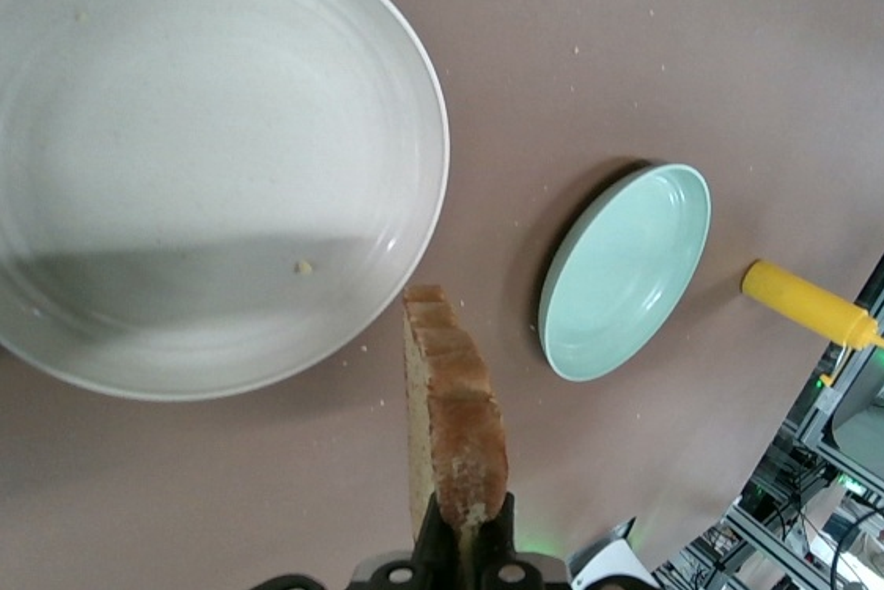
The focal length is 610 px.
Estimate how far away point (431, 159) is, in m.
0.315
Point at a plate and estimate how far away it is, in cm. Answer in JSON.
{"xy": [626, 258], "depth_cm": 53.6}
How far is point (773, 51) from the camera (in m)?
0.539
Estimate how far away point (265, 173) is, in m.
0.273
